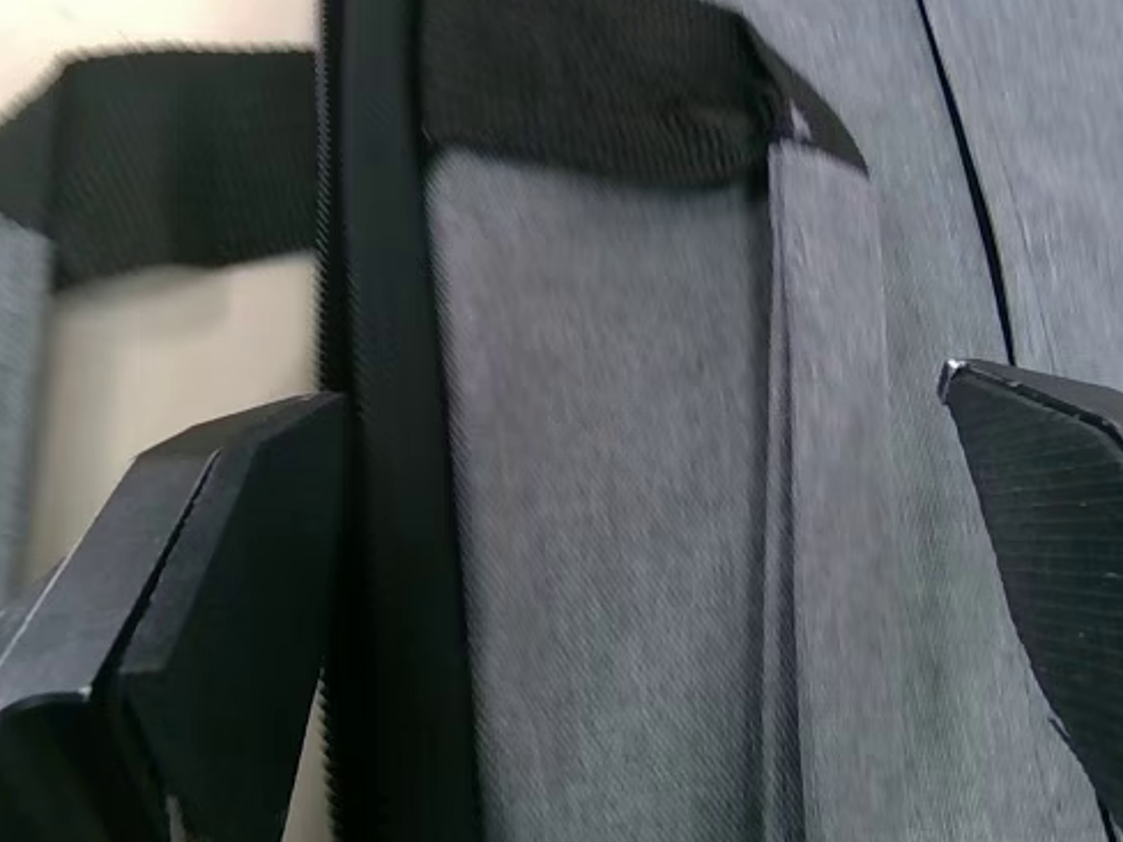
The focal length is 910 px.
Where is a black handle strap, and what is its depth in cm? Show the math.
Pixel: (592, 74)
Opposite edges: (421, 33), (834, 113)
Apparent size = √((834 - 421)² + (113 - 33)²) = 421 px
Actual size ≈ 6.3 cm
Distance = focal length · actual size / apparent size = 910 · 6.3 / 421 = 13.6 cm
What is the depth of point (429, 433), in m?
0.103
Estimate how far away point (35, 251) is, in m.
0.114
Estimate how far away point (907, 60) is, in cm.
15.2
